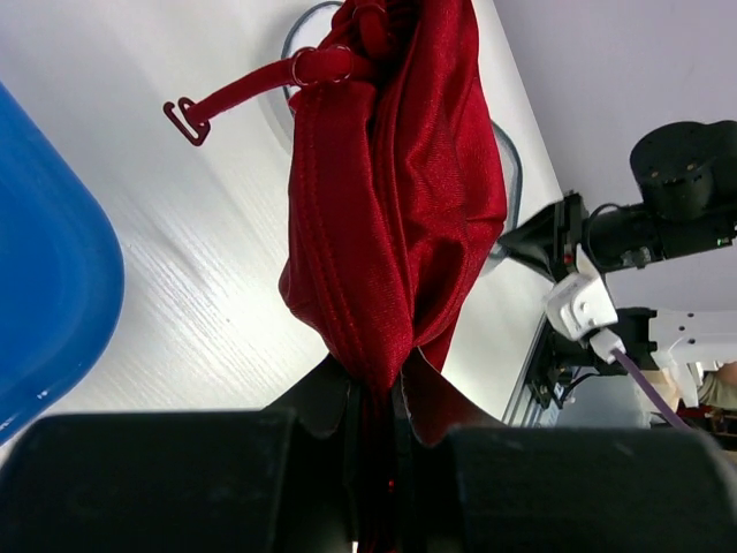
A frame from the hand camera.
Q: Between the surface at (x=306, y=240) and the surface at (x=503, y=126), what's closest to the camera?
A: surface at (x=306, y=240)
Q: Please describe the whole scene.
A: A gripper with dark jaws holds a shiny red garment with a strap and hook over a pale table. Part of a blue object with a rounded corner is on the left, and a clear-rimmed object is partly hidden behind the fabric. On the right is another robot arm, with a white connector and a purple cable near it.
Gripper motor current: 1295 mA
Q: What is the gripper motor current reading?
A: 1295 mA
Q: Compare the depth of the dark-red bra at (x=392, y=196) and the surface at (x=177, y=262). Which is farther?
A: surface at (x=177, y=262)
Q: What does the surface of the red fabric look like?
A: Shiny and satiny, with folds
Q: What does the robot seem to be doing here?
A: Picking up a red garment
